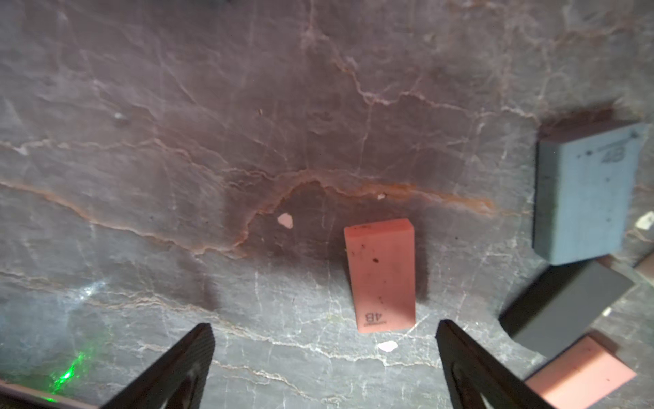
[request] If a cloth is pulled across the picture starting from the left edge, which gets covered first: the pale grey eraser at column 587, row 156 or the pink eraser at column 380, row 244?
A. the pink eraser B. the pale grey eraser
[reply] A
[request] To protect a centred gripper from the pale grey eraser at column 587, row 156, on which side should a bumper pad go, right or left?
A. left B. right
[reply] B
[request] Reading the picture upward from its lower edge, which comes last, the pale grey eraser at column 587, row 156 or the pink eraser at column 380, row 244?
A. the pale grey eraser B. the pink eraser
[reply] A
